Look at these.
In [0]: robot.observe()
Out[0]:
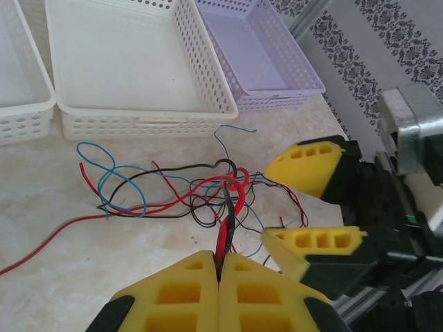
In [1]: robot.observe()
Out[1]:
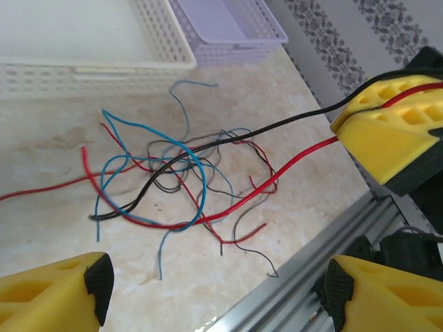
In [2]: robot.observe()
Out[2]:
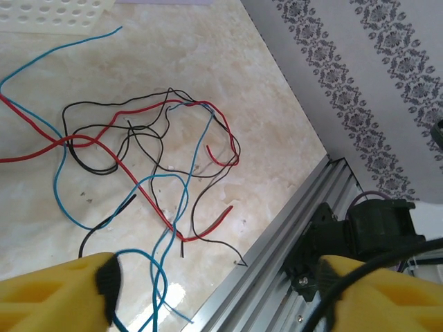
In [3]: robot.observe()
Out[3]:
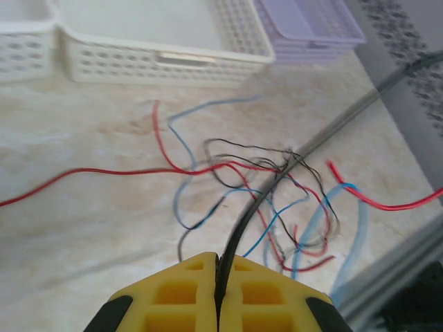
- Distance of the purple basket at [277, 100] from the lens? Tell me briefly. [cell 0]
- About 56.4 centimeters.
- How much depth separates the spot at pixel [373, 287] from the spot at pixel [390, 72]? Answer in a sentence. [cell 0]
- That's about 50.4 centimeters.
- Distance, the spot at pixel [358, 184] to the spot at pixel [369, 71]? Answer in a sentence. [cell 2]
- It's about 27.6 centimeters.
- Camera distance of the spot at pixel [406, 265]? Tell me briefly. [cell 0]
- Somewhere near 15.6 centimeters.
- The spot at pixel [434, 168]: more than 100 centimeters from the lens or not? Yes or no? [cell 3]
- no
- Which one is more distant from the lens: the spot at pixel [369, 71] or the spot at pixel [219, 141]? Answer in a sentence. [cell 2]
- The spot at pixel [369, 71] is further away.
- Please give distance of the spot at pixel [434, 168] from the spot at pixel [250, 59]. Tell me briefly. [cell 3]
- About 58.4 centimeters.
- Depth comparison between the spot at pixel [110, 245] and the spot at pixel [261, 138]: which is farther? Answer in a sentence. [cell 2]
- The spot at pixel [261, 138] lies farther out.
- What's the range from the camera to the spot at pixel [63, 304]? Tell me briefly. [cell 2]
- About 6.2 centimeters from the camera.
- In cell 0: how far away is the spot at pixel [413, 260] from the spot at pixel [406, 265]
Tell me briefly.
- About 0.6 centimeters, straight-line.
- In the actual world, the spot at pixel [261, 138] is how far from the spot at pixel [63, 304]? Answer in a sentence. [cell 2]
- It comes to 43.6 centimeters.
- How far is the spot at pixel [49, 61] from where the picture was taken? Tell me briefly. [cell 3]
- Somewhere near 27.2 centimeters.
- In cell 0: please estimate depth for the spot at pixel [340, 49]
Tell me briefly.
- Depth: 77.9 centimeters.
